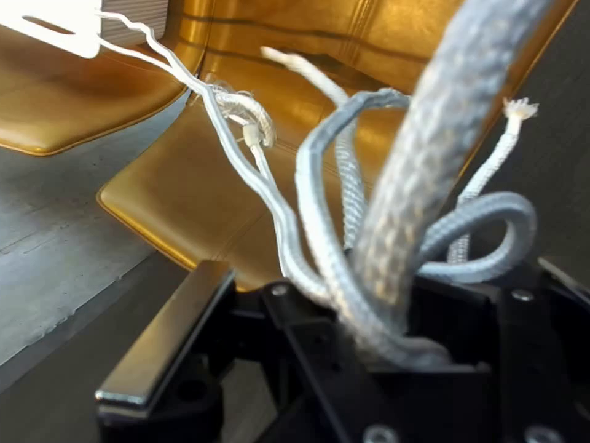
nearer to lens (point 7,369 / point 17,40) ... point 7,369
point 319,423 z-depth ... 8.1 centimeters
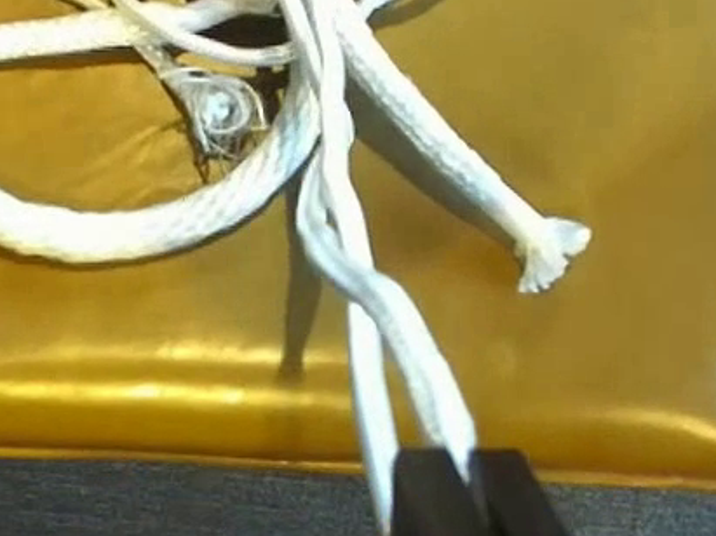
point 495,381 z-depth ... 48.5 centimeters
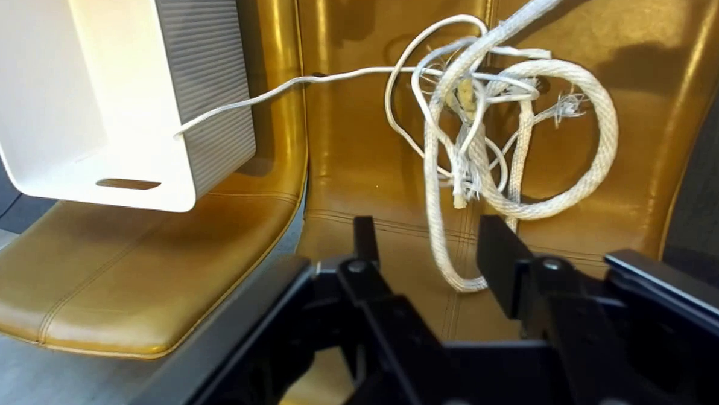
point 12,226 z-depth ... 198.4 centimeters
